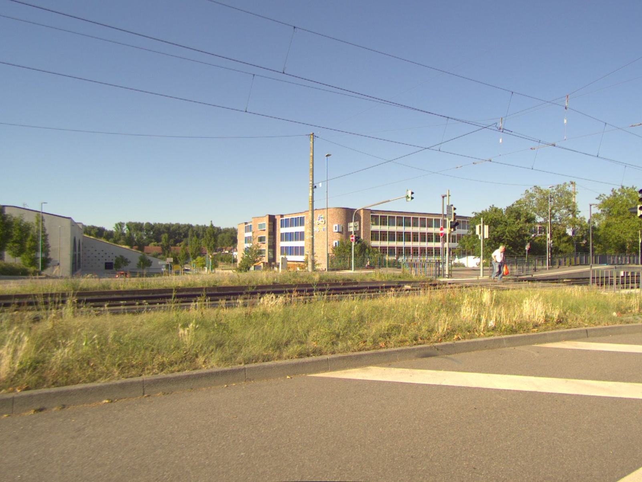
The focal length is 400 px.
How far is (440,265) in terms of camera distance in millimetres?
22469

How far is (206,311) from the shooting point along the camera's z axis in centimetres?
658

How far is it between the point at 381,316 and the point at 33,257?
5561 centimetres

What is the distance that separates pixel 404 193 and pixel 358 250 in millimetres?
15263

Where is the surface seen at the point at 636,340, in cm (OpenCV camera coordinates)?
(522, 158, 647)

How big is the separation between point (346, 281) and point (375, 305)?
8.57 metres

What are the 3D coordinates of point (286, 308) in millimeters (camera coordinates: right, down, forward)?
(-603, 1130, 6871)

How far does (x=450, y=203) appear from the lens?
20983 mm

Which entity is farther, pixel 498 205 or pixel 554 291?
pixel 498 205

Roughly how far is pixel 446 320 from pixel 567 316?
283cm

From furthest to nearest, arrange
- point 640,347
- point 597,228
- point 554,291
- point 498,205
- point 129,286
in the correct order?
point 597,228, point 498,205, point 129,286, point 554,291, point 640,347

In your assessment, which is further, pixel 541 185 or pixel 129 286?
pixel 541 185

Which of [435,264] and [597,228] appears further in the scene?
[597,228]

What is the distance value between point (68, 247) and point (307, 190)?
66.8 meters

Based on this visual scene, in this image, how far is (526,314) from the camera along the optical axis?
716 cm

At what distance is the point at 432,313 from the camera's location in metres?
6.78

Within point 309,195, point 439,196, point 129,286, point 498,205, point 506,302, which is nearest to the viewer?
point 506,302

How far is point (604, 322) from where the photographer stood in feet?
23.4

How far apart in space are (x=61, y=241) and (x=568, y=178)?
89.5 m

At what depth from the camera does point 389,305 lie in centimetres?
737

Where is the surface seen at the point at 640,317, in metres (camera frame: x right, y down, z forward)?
(6.37, 1.47, 7.81)

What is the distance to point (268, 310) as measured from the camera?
253 inches

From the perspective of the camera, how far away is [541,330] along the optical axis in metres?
6.43
